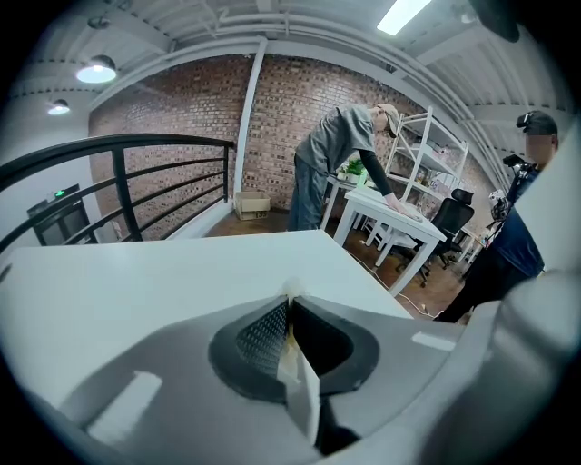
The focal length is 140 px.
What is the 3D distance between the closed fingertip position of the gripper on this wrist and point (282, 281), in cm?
3.5

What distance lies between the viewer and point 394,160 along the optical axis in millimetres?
1705

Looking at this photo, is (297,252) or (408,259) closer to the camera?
(297,252)

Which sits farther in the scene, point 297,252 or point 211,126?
point 211,126

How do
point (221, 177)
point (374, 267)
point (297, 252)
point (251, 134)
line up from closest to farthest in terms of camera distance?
point (297, 252) < point (374, 267) < point (251, 134) < point (221, 177)

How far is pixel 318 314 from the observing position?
2.97 inches

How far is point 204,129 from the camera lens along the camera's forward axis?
1.560 meters

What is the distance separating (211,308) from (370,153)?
0.950 metres

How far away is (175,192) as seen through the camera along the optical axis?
2034 mm

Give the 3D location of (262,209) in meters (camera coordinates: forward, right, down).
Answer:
(1.794, -0.366, -0.289)

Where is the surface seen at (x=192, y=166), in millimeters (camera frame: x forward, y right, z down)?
(1840, -1584, -1049)

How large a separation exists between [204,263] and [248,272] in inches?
2.03

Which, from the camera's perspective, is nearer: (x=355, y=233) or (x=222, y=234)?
(x=222, y=234)

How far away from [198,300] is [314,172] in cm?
102.7

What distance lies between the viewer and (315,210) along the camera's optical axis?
1.087 meters

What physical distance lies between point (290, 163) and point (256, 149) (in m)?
0.533

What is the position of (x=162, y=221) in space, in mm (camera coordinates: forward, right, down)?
(2238, -2635, -204)

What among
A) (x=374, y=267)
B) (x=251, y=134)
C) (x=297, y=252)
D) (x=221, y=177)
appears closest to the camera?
(x=297, y=252)

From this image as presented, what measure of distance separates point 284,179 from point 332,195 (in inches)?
32.38

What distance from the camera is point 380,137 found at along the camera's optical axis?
1576mm

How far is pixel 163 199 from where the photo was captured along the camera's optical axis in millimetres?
2080

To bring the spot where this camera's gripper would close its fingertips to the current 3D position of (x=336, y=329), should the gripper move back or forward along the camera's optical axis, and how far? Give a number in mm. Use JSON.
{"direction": "back", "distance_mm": 45}

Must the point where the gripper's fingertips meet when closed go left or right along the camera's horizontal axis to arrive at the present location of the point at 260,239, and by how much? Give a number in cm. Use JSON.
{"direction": "left", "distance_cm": 5.2}

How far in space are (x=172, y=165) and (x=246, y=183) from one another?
1219 millimetres

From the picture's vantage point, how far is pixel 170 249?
14.1cm

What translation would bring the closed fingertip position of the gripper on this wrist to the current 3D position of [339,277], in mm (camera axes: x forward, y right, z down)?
(51, 54, 5)

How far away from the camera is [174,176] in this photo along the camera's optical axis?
1.897m
